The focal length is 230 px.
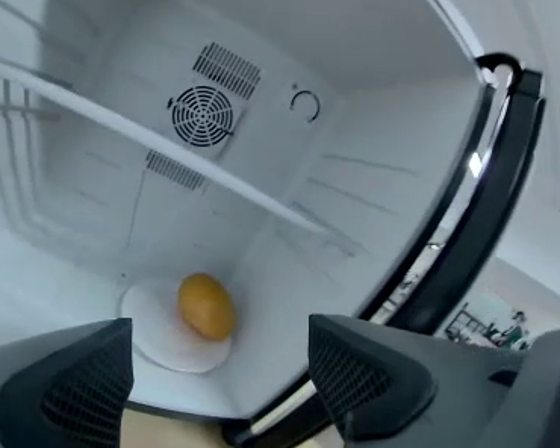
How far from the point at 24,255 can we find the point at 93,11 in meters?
0.29

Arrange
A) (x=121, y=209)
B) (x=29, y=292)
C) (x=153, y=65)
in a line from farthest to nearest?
1. (x=121, y=209)
2. (x=153, y=65)
3. (x=29, y=292)

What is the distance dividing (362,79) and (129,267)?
419 mm

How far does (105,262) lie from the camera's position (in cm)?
27.6

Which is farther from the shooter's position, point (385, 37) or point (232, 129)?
point (232, 129)

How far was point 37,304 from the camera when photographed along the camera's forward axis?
0.14m

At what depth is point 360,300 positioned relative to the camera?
0.19m

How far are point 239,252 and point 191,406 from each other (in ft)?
0.75

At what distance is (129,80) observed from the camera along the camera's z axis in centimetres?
20.5

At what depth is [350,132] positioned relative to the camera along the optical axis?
0.933 feet

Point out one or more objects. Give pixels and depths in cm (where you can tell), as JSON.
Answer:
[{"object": "round fan", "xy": [205, 120], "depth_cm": 25.6}, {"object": "food", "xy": [208, 306], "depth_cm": 26.7}, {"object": "small white plate", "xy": [165, 345]}, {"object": "white shelf", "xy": [97, 117], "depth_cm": 10.9}, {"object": "fridge", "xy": [76, 3]}]

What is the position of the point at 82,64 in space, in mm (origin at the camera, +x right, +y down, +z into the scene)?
(-217, -187, 161)

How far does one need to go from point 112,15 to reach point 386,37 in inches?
11.63

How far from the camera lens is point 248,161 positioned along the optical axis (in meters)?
0.30

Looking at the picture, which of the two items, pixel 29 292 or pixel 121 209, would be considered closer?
pixel 29 292

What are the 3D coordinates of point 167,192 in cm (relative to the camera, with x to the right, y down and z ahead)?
(-15.5, -4.3, 28.7)

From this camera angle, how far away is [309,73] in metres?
0.29

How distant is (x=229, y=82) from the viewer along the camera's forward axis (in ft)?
0.83
